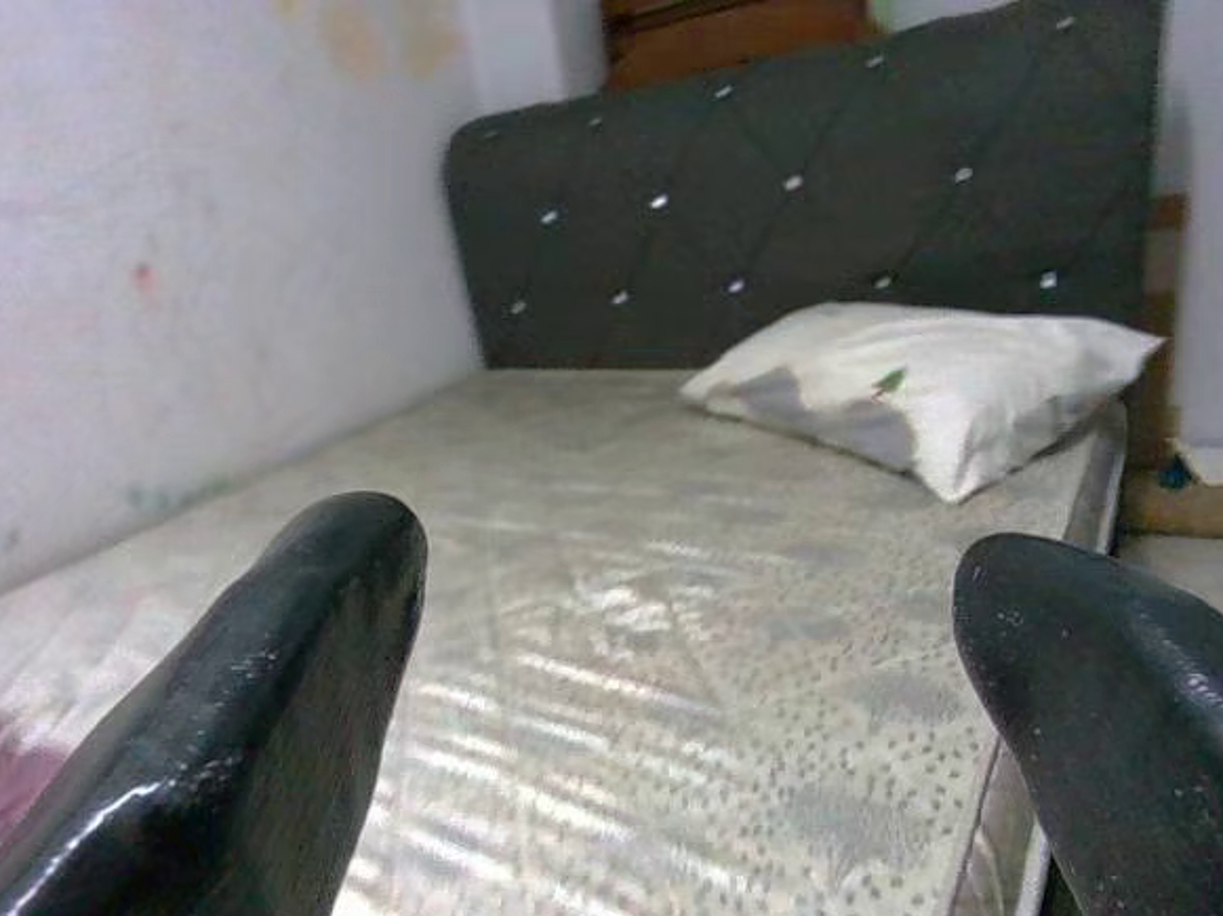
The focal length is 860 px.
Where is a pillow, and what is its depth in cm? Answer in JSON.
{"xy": [941, 394], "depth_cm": 107.4}
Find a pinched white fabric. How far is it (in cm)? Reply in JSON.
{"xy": [689, 721], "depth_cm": 72.7}
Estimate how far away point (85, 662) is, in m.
0.983
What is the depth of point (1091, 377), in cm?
109.3
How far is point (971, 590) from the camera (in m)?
0.100
